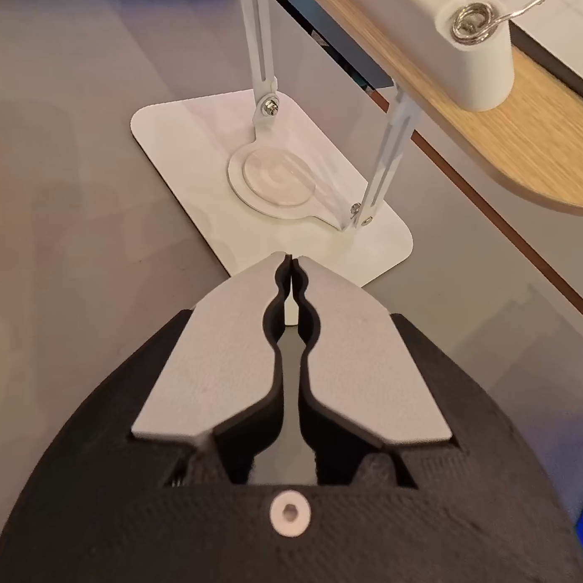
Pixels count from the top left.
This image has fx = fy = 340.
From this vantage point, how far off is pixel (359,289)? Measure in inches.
4.2
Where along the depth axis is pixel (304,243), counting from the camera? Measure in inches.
10.3
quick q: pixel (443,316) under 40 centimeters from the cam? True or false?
true
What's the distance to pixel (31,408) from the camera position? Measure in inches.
6.6
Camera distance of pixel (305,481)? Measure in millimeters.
190
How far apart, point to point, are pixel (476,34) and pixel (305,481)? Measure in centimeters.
20.5
